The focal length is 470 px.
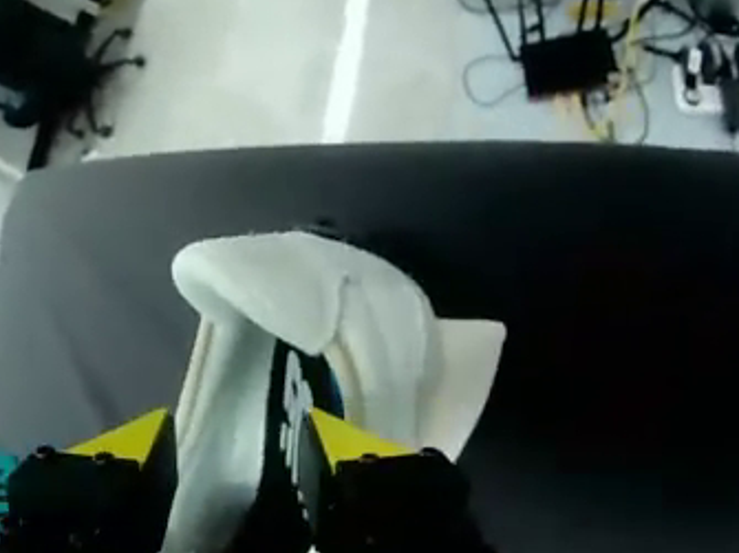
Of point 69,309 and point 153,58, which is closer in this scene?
point 69,309

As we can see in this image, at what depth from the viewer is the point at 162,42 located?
182.6 centimetres

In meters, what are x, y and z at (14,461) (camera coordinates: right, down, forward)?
(-0.430, 0.256, 0.434)

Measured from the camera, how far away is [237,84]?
149.7 centimetres

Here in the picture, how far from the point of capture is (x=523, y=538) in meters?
0.16

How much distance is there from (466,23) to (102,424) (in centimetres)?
101.2

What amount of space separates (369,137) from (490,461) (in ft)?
3.48

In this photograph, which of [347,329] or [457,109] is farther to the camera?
[457,109]

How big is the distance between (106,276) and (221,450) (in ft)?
0.85

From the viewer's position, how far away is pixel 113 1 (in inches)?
88.62

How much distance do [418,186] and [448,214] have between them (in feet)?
0.07

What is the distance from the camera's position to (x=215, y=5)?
1.65 metres

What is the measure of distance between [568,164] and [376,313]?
11.1 cm

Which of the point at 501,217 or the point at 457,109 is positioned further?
the point at 457,109

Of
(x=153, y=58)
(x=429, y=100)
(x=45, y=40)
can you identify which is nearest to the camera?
(x=429, y=100)

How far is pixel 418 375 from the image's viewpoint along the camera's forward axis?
0.433ft

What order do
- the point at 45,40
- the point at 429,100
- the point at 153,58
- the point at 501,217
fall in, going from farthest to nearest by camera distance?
the point at 153,58 > the point at 45,40 > the point at 429,100 > the point at 501,217

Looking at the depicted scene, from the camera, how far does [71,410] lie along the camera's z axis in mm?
359

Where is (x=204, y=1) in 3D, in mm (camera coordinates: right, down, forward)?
(-669, -1226, 1707)

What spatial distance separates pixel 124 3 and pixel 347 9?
5.984 ft

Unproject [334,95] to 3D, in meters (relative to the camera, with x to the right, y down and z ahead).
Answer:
(-0.083, -0.506, 1.245)

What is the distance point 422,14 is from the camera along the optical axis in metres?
1.10

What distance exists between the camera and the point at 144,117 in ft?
5.89
